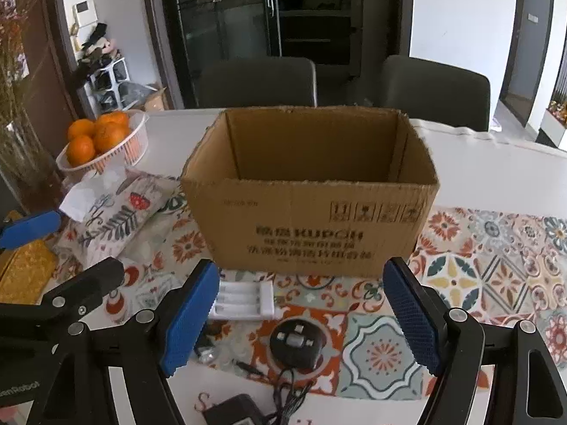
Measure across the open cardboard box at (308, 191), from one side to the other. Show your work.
True size ≈ 20.2 cm
Edge pixels: (305, 275), (313, 107)
Size in the image = √((313 - 305)² + (275 - 107)²) = 168 px
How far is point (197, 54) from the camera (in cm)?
150.7
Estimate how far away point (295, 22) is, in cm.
160.5
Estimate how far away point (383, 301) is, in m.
0.281
